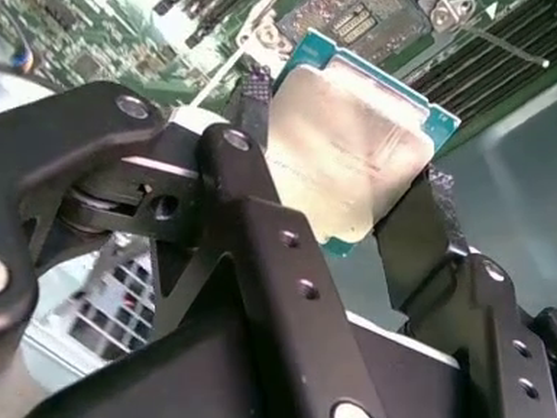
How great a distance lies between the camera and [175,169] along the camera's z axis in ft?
0.34

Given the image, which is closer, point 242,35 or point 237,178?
point 237,178

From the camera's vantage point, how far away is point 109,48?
11.65 inches

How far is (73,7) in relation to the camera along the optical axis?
0.937ft

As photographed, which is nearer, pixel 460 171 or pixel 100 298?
pixel 460 171

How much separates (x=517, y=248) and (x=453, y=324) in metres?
0.14

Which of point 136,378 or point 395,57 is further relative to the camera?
point 395,57

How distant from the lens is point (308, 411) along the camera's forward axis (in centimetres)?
6.2

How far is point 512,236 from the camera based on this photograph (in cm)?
24.3

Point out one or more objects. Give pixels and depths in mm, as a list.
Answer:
- cpu (359, 149): 143 mm

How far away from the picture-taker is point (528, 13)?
0.27 metres

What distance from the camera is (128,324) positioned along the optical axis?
346 millimetres

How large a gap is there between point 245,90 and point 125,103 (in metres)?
0.04

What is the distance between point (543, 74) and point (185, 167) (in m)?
0.25

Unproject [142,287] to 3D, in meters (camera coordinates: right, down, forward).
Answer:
(-0.088, 0.050, 0.375)

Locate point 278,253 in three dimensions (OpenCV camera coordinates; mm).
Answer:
(0, 6, 83)

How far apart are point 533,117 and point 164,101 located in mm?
195

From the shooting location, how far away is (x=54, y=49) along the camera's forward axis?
298mm
